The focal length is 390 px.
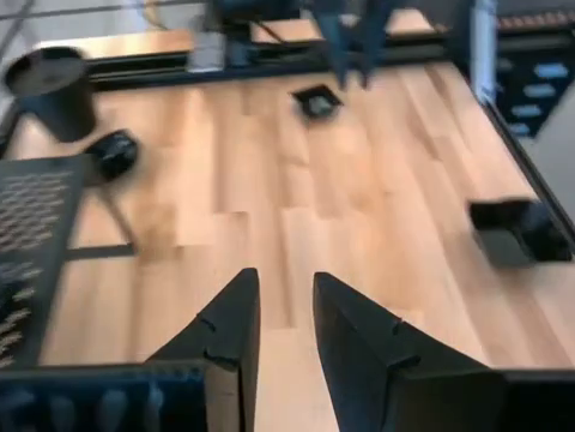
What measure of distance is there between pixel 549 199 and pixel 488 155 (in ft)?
0.30

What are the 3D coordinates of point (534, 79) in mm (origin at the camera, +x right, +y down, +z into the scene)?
(424, -235, 704)

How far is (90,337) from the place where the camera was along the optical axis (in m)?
0.39

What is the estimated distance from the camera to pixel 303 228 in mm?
469

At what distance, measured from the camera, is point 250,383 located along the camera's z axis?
0.261ft

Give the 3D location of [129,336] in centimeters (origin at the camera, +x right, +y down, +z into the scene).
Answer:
(-16.3, 12.5, 38.7)

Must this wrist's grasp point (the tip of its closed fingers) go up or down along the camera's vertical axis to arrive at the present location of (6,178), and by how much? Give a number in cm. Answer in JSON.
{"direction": "up", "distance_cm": 5.3}

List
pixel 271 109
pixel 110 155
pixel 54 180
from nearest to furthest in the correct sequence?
pixel 54 180 < pixel 110 155 < pixel 271 109

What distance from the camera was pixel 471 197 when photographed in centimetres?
50.0

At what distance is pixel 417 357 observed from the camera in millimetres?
63

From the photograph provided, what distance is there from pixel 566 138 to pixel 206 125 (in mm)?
1715

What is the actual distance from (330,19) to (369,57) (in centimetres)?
4.3

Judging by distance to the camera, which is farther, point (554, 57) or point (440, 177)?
point (554, 57)

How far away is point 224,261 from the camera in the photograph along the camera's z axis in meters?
0.44

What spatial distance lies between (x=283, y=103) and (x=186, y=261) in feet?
0.99

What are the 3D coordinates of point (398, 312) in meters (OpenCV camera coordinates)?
(0.113, 0.100, 0.409)

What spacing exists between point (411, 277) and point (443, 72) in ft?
1.28

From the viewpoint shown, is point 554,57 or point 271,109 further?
point 554,57

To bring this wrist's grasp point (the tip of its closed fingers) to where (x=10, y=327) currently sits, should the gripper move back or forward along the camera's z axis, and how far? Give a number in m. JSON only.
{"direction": "forward", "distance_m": 0.126}

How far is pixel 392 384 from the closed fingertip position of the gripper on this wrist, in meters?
0.05

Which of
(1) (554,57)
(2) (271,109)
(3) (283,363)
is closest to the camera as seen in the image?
(3) (283,363)

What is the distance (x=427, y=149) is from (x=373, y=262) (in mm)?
201

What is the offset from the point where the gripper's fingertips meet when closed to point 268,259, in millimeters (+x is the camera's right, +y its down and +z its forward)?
(-23, 30, 334)

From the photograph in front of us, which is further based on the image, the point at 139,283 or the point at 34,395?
the point at 139,283

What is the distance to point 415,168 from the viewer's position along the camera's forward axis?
52.7cm

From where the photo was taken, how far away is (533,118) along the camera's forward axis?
2.540 ft

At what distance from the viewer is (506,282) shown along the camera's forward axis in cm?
43.1
